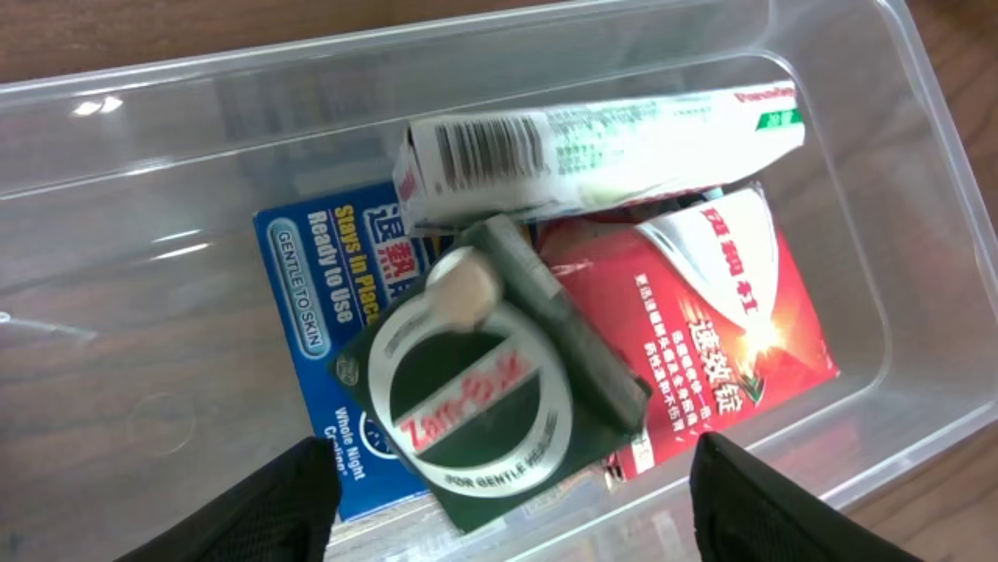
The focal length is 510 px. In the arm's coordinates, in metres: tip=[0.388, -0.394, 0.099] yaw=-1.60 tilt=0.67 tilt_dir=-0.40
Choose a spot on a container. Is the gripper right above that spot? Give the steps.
Container: at (189, 434)
Where the gripper would land: (461, 437)
Error right in the picture: about -0.081 m
Error up in the picture: about -0.007 m
Picture right, in the arm's axes = (cos(yaw), sin(yaw)) = (cos(-1.60), sin(-1.60)) = (-0.029, -1.000)
Picture up, in the arm's axes = (-sin(yaw), cos(yaw)) = (1.000, -0.029)
Move = error right * picture right + error up * picture up = -0.081 * (-0.029, -1.000) + (-0.007) * (1.000, -0.029) = (-0.005, 0.081) m
New position = tip + move = (0.388, -0.394) + (-0.005, 0.081) = (0.383, -0.313) m
Length of the move = sqrt((-0.005)^2 + 0.081^2) = 0.081 m
Lined up (within 0.02 m)? 0.081 >= 0.02, so no
